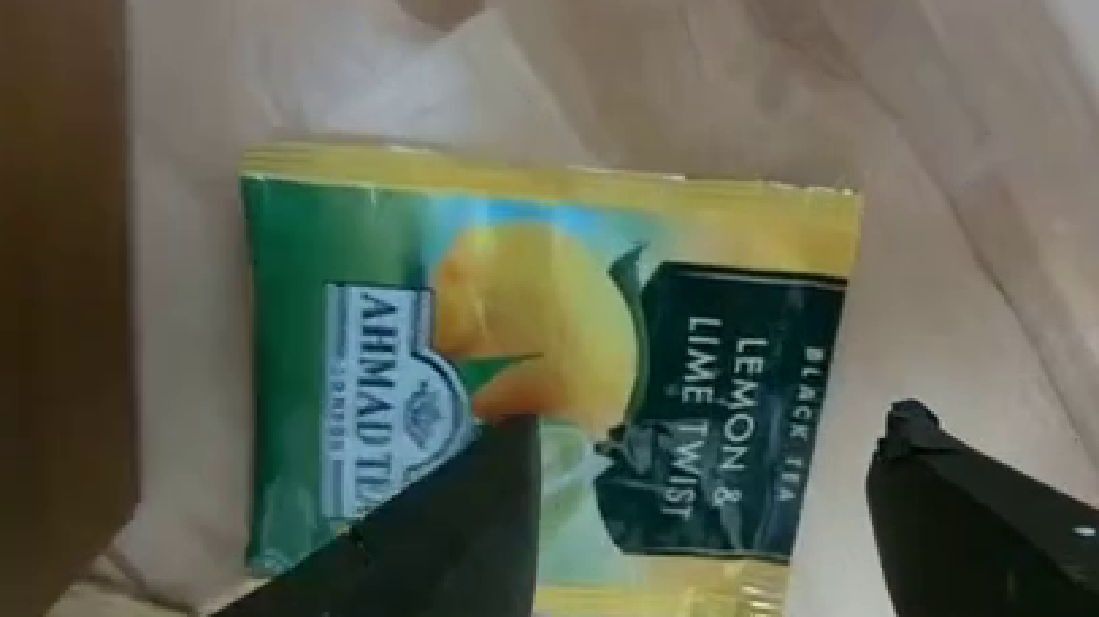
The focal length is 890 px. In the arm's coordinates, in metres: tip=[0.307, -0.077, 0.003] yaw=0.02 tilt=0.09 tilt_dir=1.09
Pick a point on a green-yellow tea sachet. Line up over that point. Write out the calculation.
Green-yellow tea sachet: at (550, 385)
Going straight down, the gripper lands at: (715, 429)
Offset right in the image ≈ -0.022 m
Offset up in the image ≈ 0.007 m
Image right, in the arm's axes = (cos(yaw), sin(yaw)) = (cos(0.02), sin(0.02)) = (1.000, 0.020)
Image up, in the arm's axes = (-sin(yaw), cos(yaw)) = (-0.020, 1.000)
Move = offset right × image right + offset up × image up = -0.022 × (1.000, 0.020) + 0.007 × (-0.020, 1.000) = (-0.022, 0.007) m
New position = tip + move = (0.307, -0.077) + (-0.022, 0.007) = (0.285, -0.070) m
Length of the move = √((-0.022)² + 0.007²) = 0.023 m
Lined up to begin with (within 0.02 m)? 0.023 ≥ 0.02, so no
